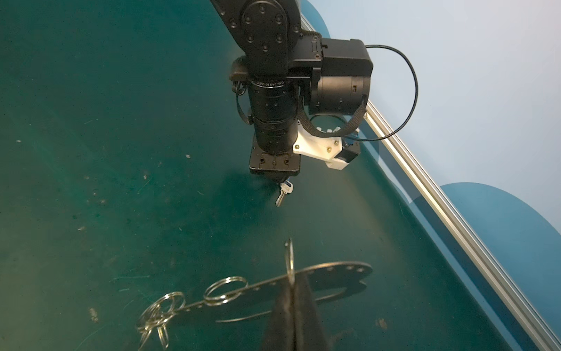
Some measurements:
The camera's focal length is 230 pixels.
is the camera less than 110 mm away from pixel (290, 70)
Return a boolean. False
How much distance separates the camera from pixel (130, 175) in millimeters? 301 mm
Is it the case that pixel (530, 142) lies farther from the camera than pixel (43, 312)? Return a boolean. True
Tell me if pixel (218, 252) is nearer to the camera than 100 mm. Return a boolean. False
